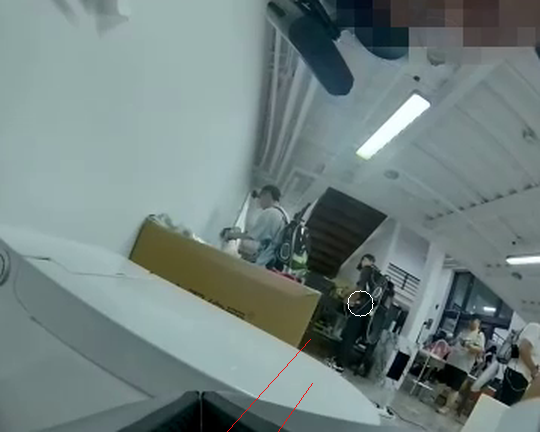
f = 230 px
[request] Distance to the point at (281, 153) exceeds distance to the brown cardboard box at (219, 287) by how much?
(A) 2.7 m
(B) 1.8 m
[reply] (A) 2.7 m
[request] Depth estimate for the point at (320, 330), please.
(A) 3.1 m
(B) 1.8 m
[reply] (A) 3.1 m
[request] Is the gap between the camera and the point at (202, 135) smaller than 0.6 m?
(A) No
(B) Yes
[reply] (A) No
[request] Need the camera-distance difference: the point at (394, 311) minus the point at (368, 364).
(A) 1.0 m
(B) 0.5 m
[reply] (B) 0.5 m
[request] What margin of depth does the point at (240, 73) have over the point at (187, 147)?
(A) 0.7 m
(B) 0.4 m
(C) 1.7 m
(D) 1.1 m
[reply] (B) 0.4 m
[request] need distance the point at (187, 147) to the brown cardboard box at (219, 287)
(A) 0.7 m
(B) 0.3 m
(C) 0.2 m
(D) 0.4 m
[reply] (A) 0.7 m
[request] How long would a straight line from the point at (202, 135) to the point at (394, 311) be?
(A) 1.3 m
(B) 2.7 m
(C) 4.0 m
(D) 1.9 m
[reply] (C) 4.0 m
